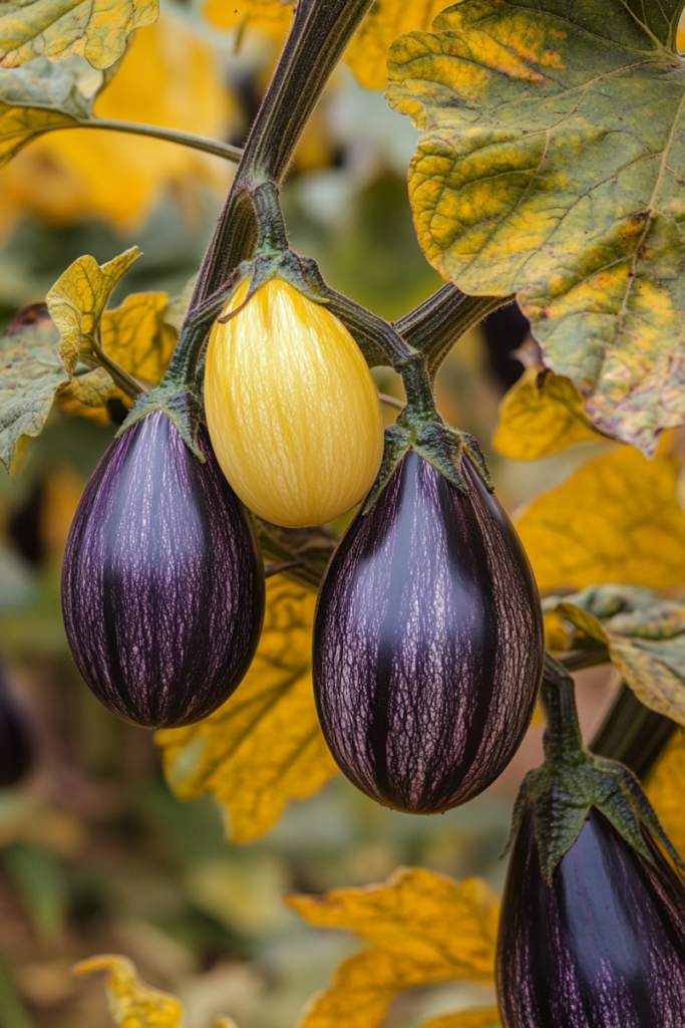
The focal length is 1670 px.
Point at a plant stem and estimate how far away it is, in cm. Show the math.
Location: (158, 135)
Edges: (47, 108), (241, 152)
Size in the image = √((241 - 47)² + (152 - 108)²) = 199 px
True size ≈ 8.0 cm
Distance = focal length × true size / size in the image = 1670 × 8.0 / 199 = 67.1 cm
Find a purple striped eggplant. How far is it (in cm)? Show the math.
Location: (427, 643)
Edges: (418, 812), (436, 473)
Size in the image = √((436 - 418)² + (812 - 473)²) = 339 px
True size ≈ 10.7 cm
Distance = focal length × true size / size in the image = 1670 × 10.7 / 339 = 52.7 cm
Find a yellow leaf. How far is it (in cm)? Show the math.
Location: (259, 728)
Edges: (232, 839), (308, 590)
Size in the image = √((308 - 232)² + (839 - 590)²) = 260 px
True size ≈ 11.8 cm
Distance = focal length × true size / size in the image = 1670 × 11.8 / 260 = 75.8 cm
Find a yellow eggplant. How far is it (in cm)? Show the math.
Location: (291, 409)
Edges: (260, 287), (322, 523)
Size in the image = √((322 - 260)² + (523 - 287)²) = 244 px
True size ≈ 7.5 cm
Distance = focal length × true size / size in the image = 1670 × 7.5 / 244 = 51.3 cm
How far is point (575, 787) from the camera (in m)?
0.602
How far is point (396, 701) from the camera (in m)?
0.521
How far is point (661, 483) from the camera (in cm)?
84.3
